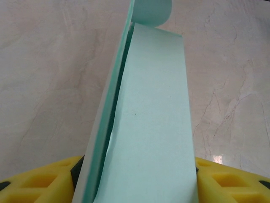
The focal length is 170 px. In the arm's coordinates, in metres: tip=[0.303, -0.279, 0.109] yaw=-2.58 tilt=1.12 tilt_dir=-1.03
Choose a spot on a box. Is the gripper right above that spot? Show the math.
Box: at (147, 127)
Where the gripper would land: (134, 164)
Offset right in the picture ≈ 0.005 m
Offset up in the picture ≈ 0.005 m
Picture right, in the arm's axes = (cos(yaw), sin(yaw)) = (cos(-2.58), sin(-2.58)) = (-0.846, -0.533)
Picture up, in the arm's axes = (-sin(yaw), cos(yaw)) = (0.533, -0.846)
Move = offset right × picture right + offset up × picture up = 0.005 × (-0.846, -0.533) + 0.005 × (0.533, -0.846) = (-0.002, -0.007) m
Goal = tip + move = (0.303, -0.279) + (-0.002, -0.007) = (0.301, -0.286) m
Distance to move = √((-0.002)² + (-0.007)²) = 0.007 m
Lined up (within 0.02 m)? 0.007 < 0.02, so yes
